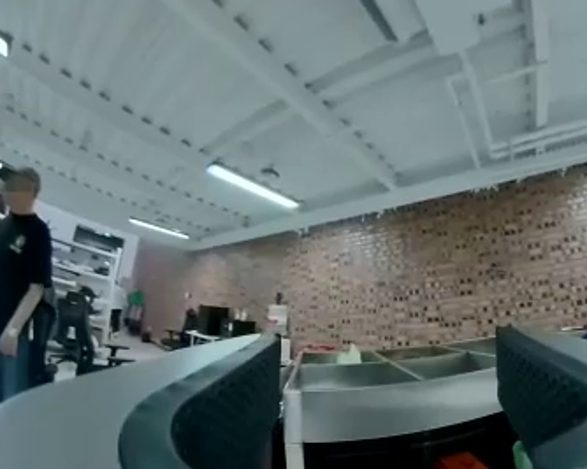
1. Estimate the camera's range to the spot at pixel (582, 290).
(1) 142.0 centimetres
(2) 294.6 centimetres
1
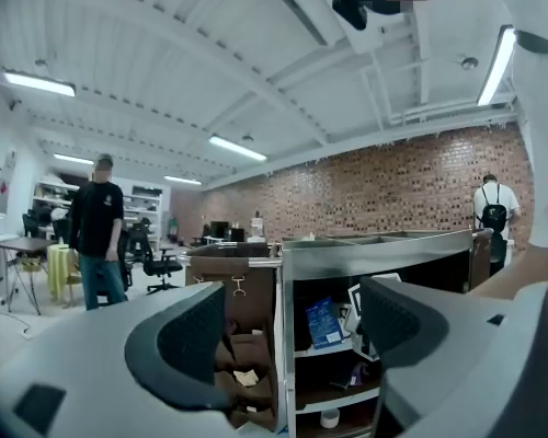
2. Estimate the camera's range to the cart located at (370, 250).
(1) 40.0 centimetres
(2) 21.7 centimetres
1
